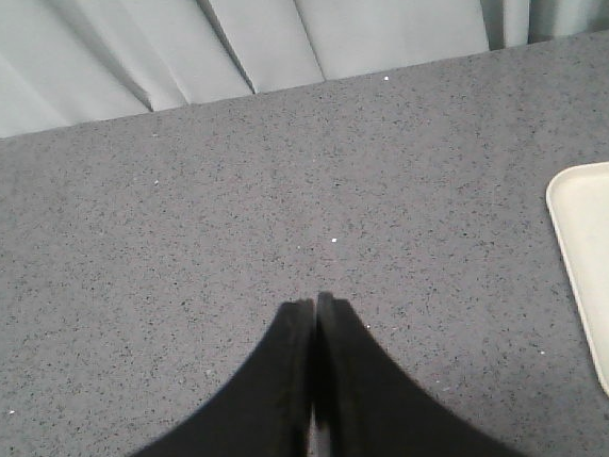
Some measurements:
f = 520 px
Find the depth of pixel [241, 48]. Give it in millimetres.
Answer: 578 millimetres
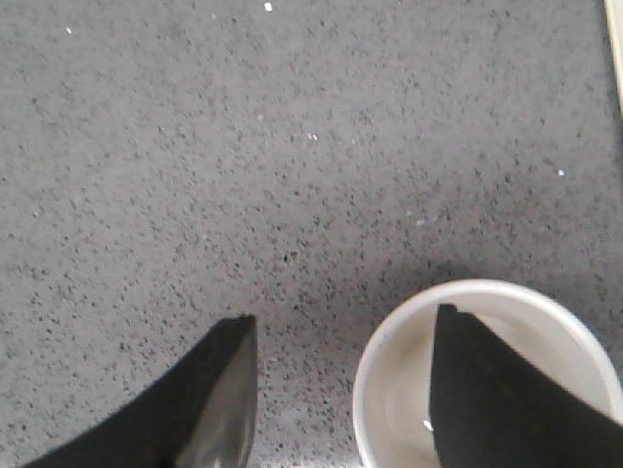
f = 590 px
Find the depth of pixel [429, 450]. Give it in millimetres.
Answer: 288 millimetres
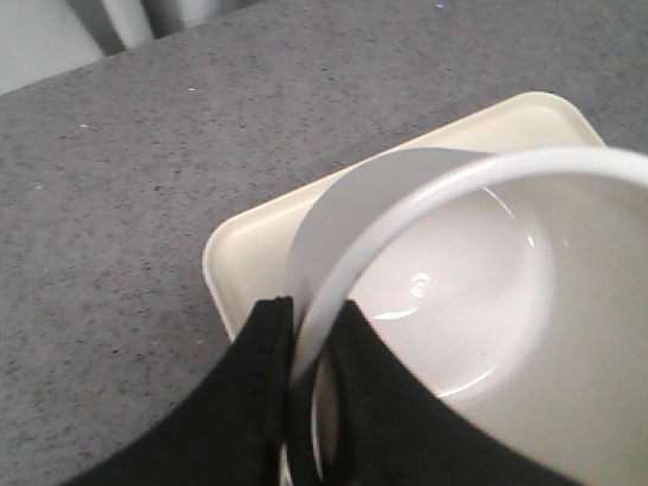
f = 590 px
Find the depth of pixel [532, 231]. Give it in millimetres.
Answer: 182 millimetres
